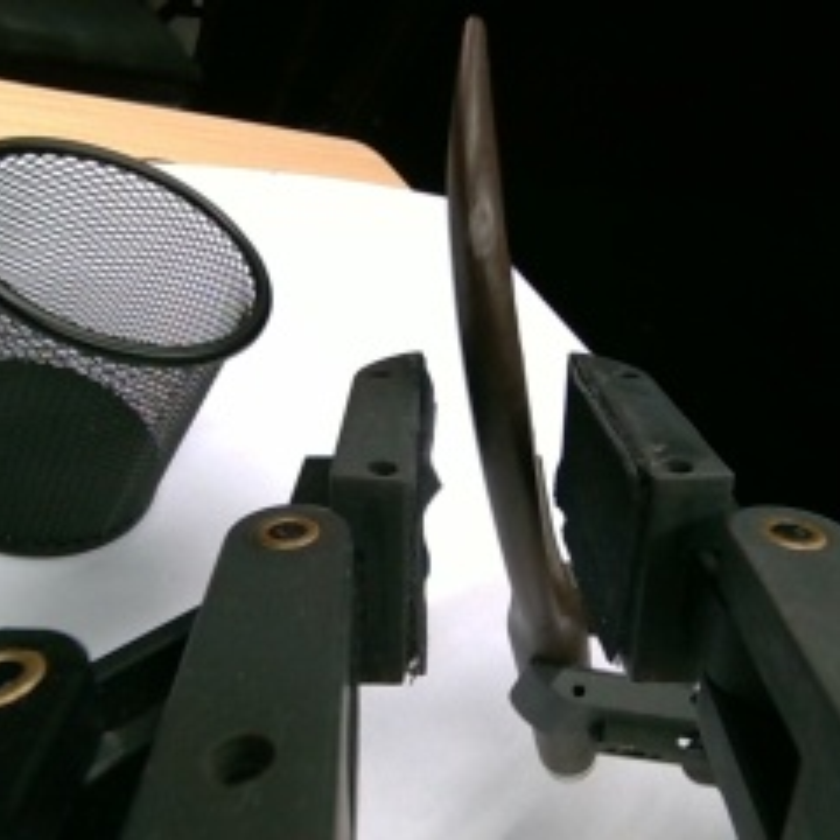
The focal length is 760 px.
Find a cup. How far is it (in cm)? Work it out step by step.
Position in the image: (96, 306)
Edge pixels: (51, 555), (115, 154)
Apparent size = √((115 - 51)² + (555 - 154)²) = 406 px
Physical size ≈ 12.9 cm
Distance from the camera = focal length · physical size / apparent size = 760 · 12.9 / 406 = 24.1 cm
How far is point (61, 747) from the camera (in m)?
0.051
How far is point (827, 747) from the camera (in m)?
0.053
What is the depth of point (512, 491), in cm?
11.5
